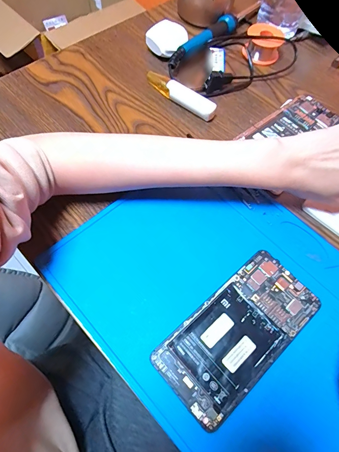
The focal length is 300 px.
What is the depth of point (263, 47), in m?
0.417
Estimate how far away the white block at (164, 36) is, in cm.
42.5
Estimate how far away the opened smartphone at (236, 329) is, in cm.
26.1
